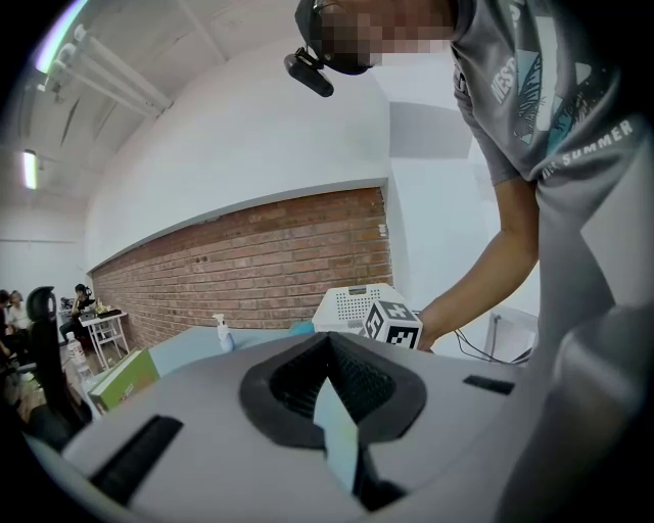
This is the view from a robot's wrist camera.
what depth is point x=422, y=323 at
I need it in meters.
0.217 meters
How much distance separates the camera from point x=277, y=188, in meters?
0.613 meters
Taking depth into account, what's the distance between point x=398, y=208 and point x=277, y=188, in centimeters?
50.4 centimeters
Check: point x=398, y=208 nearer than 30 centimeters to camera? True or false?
false
